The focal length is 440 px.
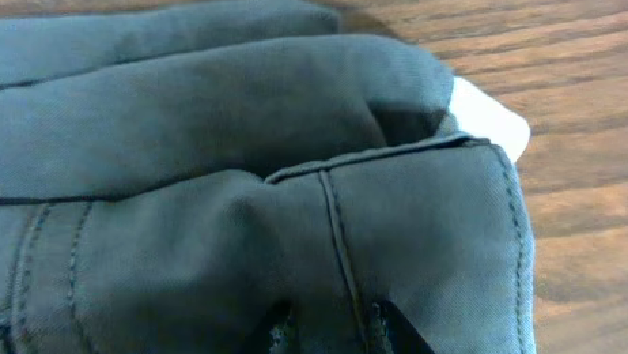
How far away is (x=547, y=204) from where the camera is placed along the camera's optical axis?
0.138m

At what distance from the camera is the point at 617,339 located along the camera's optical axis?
0.135m

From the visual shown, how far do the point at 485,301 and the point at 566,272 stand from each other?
2.20 inches

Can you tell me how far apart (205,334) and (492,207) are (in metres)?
0.072

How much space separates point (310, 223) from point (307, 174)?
0.012 m

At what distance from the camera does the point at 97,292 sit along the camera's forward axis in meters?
0.103

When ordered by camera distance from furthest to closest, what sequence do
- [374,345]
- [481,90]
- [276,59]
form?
[481,90]
[276,59]
[374,345]

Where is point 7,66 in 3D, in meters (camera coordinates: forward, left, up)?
(0.117, 0.079, 0.029)

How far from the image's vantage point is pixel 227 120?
0.117m

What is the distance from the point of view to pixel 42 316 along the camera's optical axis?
0.337ft

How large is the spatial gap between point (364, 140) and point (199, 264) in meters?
0.053

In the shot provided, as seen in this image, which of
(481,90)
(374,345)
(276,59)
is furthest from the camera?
(481,90)

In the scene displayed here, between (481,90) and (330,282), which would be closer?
(330,282)

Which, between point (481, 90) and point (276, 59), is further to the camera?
point (481, 90)

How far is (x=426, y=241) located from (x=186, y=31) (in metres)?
0.086

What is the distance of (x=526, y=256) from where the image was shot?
0.098 m

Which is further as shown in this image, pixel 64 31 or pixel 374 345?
pixel 64 31

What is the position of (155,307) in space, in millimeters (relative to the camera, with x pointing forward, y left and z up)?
(103, 36, -30)

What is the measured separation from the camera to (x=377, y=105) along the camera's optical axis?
12.0cm

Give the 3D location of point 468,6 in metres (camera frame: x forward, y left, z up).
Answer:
(0.145, -0.052, 0.058)

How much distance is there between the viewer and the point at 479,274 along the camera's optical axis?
98mm

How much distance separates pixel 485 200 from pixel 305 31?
6.9 cm

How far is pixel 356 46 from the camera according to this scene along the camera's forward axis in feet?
0.393
